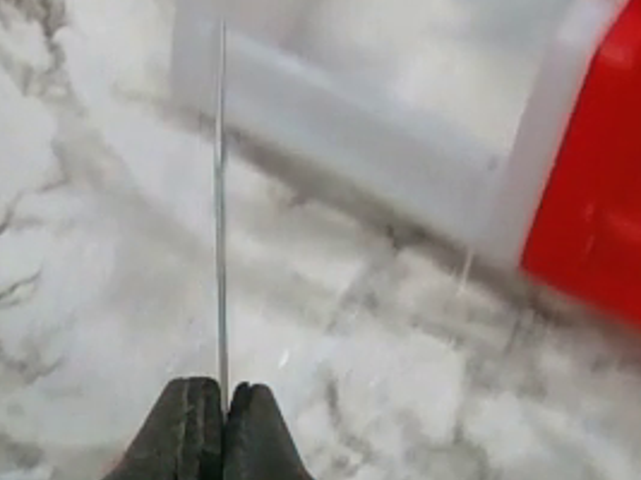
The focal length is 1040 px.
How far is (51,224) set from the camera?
349 mm

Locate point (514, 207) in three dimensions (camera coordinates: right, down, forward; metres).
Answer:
(0.049, -0.008, 0.270)

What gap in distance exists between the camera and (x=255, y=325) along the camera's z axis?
320 millimetres

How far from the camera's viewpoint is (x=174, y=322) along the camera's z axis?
326 mm

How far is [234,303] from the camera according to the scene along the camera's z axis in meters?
0.324

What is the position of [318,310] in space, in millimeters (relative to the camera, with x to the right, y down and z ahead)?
(-1, 22, 317)

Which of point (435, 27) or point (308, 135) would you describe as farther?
point (435, 27)

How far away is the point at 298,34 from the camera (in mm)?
349

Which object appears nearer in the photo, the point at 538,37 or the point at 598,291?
the point at 598,291

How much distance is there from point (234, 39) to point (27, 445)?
142 millimetres

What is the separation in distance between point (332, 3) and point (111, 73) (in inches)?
3.20

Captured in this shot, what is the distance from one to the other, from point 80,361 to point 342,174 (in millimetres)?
105

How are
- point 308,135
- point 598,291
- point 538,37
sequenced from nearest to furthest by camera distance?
1. point 598,291
2. point 308,135
3. point 538,37

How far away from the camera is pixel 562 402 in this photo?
0.292 m

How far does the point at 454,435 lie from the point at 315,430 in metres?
0.040

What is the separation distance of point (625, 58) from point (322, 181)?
0.387ft

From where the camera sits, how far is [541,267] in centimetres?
27.3

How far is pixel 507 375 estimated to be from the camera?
11.73 inches

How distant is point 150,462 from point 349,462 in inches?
7.80

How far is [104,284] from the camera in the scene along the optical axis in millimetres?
337

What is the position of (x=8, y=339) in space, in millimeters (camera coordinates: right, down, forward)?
(-103, 33, 337)

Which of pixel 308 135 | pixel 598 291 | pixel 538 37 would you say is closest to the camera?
pixel 598 291

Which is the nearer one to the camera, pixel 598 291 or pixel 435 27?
pixel 598 291
